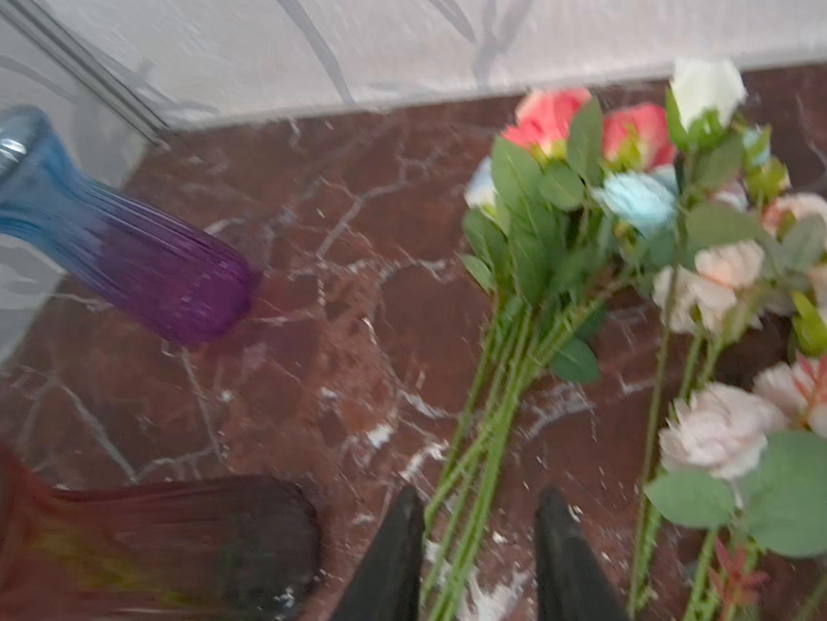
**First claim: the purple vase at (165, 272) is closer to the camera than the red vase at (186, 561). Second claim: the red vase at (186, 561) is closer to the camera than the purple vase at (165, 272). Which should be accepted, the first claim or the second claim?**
the second claim

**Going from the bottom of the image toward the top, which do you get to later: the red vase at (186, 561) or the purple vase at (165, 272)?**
the purple vase

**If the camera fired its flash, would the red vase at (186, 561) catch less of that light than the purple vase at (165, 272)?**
no

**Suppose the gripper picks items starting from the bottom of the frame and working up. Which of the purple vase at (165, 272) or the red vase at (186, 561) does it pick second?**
the purple vase

